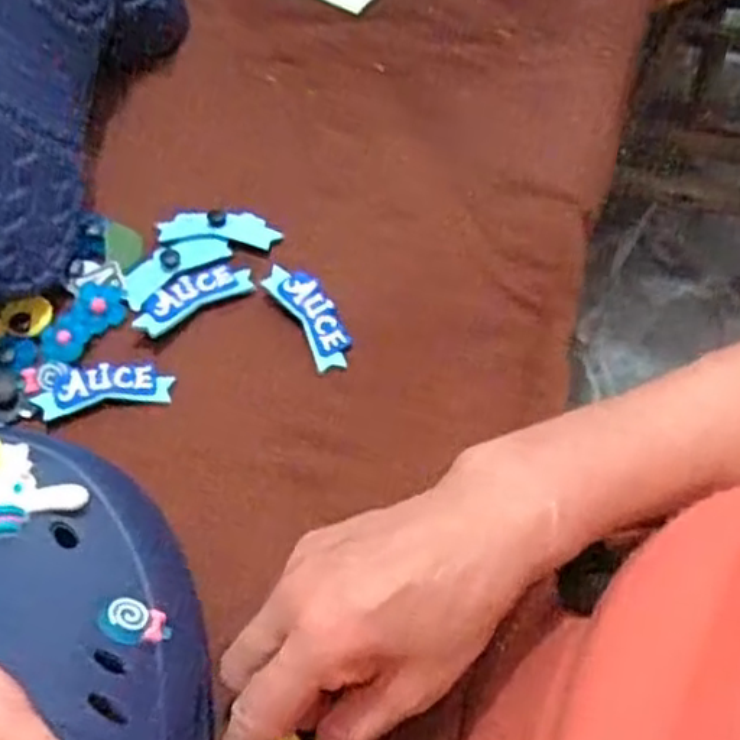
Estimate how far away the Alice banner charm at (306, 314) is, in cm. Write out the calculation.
Edge pixels: (276, 264), (345, 369)
Physical size ≈ 6.1 cm
Apparent size = √((345 − 276)² + (369 − 264)²) = 126 px
Focal length ≈ 930 px
Distance from the camera = focal length × physical size ÷ apparent size = 930 × 6.1 ÷ 126 = 45.0 cm
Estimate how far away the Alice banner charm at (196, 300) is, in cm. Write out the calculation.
Edge pixels: (133, 327), (249, 268)
Physical size ≈ 6.4 cm
Apparent size = √((249 − 133)² + (327 − 268)²) = 130 px
Distance from the camera = focal length × physical size ÷ apparent size = 930 × 6.4 ÷ 130 = 45.8 cm
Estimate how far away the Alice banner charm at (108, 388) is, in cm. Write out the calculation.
Edge pixels: (27, 401), (174, 377)
Physical size ≈ 7.0 cm
Apparent size = √((174 − 27)² + (401 − 377)²) = 149 px
Distance from the camera = focal length × physical size ÷ apparent size = 930 × 7.0 ÷ 149 = 43.7 cm
